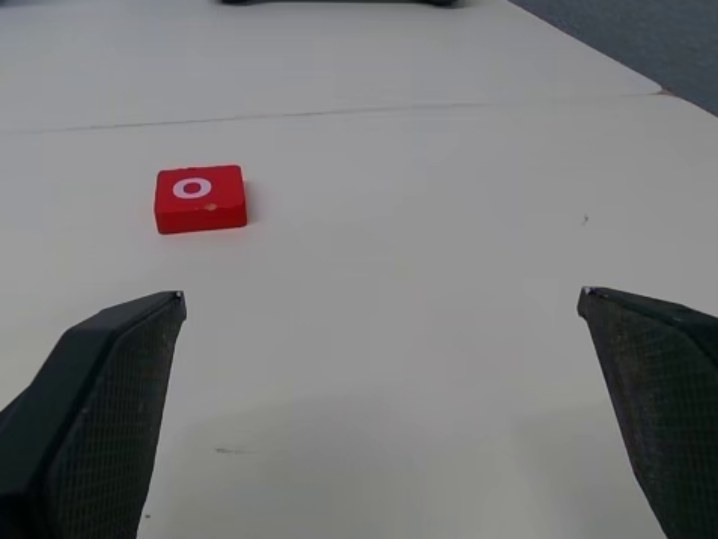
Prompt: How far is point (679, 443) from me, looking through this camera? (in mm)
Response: 79 mm

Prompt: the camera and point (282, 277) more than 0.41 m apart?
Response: no

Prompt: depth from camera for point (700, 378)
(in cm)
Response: 7.5 cm

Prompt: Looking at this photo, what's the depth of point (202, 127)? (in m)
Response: 0.277 m

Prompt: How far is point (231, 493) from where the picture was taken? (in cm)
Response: 11.6 cm

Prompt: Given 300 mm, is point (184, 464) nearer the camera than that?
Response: yes

